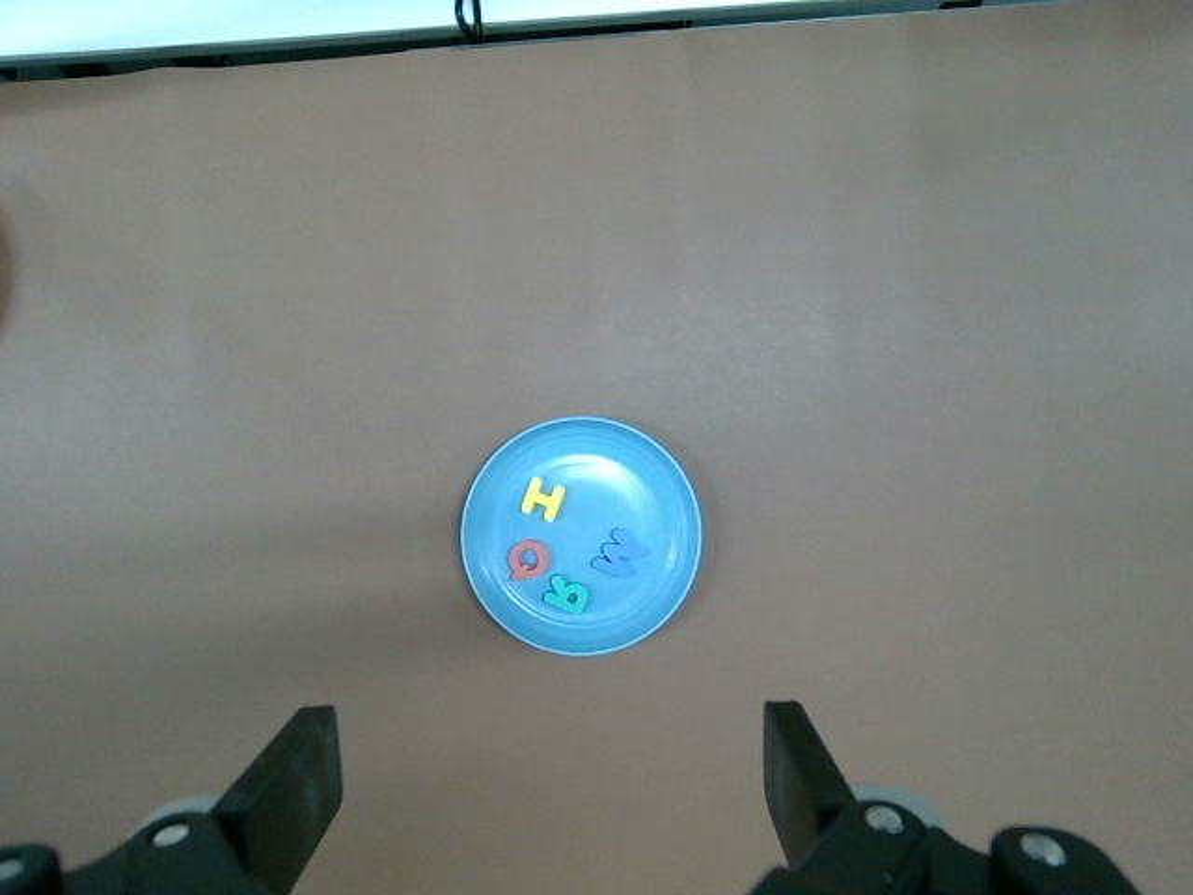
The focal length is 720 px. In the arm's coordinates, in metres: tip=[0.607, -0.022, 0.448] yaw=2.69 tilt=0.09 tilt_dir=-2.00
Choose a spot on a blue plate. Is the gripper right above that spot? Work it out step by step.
Blue plate: at (582, 513)
Where the gripper would land: (584, 506)
Gap right in the image ≈ -0.001 m
Gap up in the image ≈ -0.006 m
Image right, in the arm's axes = (cos(yaw), sin(yaw)) = (cos(2.69), sin(2.69)) = (-0.900, 0.436)
Image up, in the arm's axes = (-sin(yaw), cos(yaw)) = (-0.436, -0.900)
Move = gap right × image right + gap up × image up = -0.001 × (-0.900, 0.436) + (-0.006) × (-0.436, -0.900) = (0.004, 0.005) m
Target = tip + move = (0.607, -0.022) + (0.004, 0.005) = (0.611, -0.017) m
Distance to move = √(0.004² + 0.005²) = 0.006 m
Lined up (within 0.02 m)? 0.006 < 0.02, so yes
